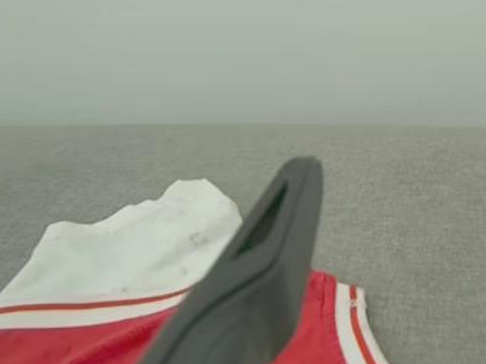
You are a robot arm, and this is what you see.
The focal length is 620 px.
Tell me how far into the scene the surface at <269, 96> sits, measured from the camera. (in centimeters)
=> 73.2 cm.
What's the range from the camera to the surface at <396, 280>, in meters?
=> 0.326 m.
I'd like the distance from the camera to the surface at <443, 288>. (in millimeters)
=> 312 mm.
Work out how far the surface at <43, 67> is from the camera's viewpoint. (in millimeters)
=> 837 mm.
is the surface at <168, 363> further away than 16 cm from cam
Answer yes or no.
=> No.
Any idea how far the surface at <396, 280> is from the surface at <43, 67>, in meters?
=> 0.632 m.
